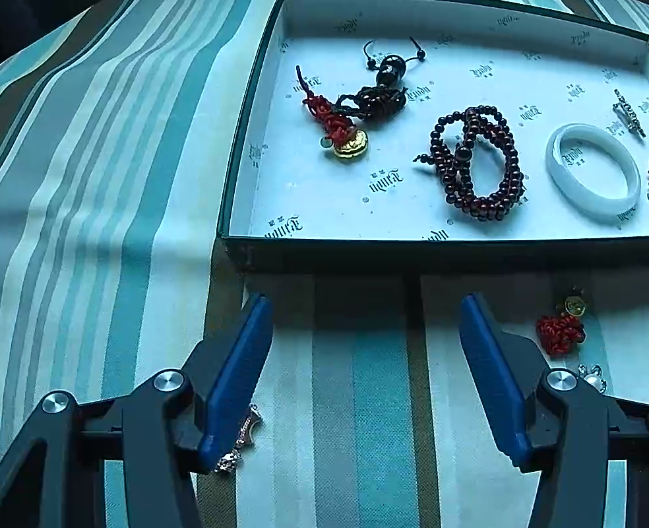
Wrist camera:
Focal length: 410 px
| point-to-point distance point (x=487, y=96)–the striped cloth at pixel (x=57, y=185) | 11.4 inches |
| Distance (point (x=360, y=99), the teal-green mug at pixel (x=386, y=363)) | not in view |
